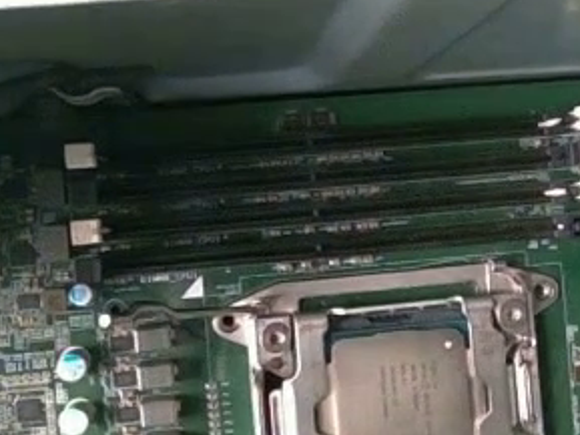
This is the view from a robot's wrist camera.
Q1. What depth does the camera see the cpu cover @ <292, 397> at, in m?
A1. It's about 0.224 m away.

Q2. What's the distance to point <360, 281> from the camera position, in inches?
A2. About 9.2 in from the camera.

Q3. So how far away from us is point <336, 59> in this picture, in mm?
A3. Estimated at 190 mm.

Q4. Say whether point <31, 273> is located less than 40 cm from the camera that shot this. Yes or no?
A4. Yes.

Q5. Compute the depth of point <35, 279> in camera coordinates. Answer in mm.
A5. Approximately 226 mm.

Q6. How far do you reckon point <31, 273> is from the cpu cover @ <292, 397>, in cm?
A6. Best guess: 8.2 cm.

